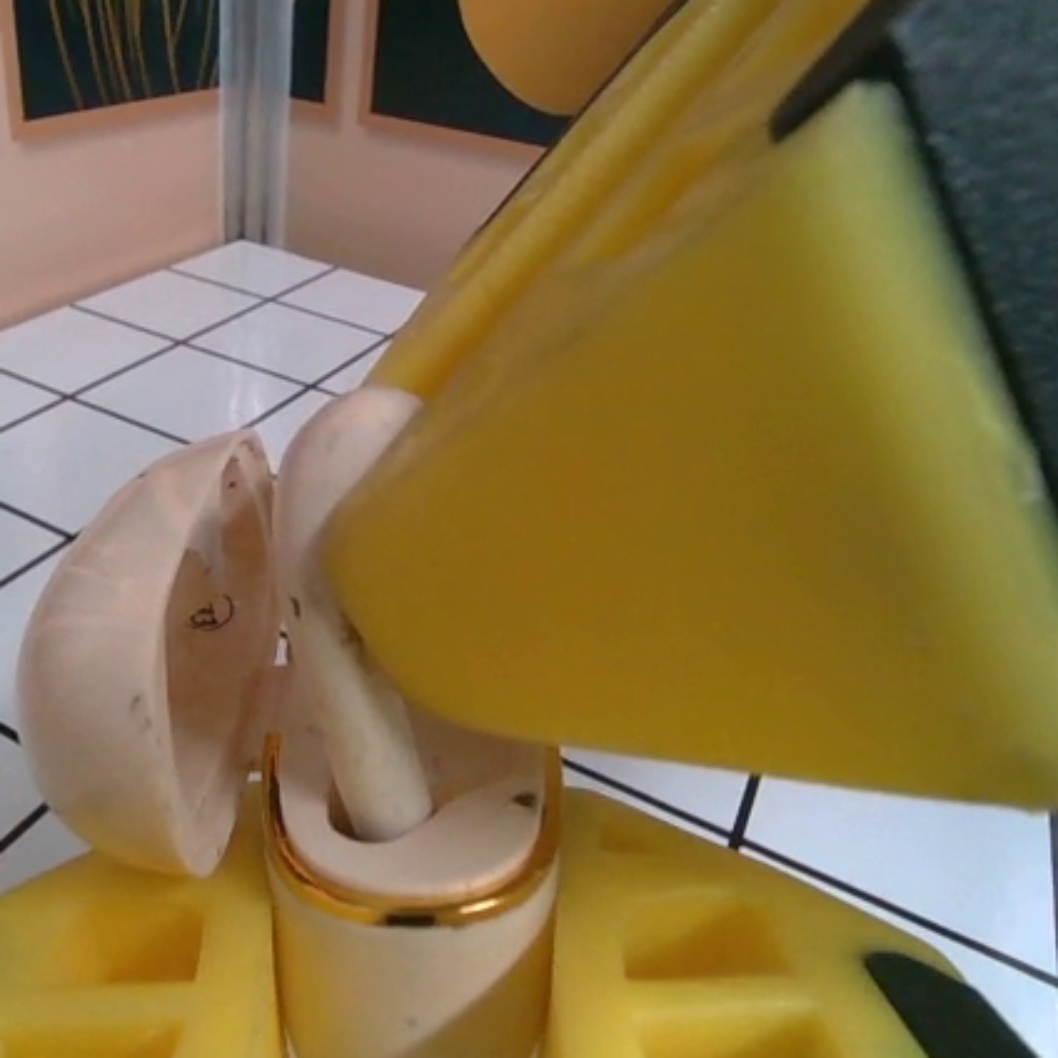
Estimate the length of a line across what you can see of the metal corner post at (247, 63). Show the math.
Real span ≈ 5.5 cm
Opposite edges: (220, 63), (288, 63)
Apparent span = 288 − 220 = 68 px
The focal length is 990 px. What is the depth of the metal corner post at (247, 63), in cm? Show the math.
Distance from the camera = focal length × real span ÷ apparent span = 990 × 5.5 ÷ 68 = 80.1 cm
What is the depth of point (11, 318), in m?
0.690
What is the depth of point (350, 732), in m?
0.066
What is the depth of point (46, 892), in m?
0.068
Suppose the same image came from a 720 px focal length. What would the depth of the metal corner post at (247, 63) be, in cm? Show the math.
Distance from the camera = focal length × real span ÷ apparent span = 720 × 5.5 ÷ 68 = 58.2 cm
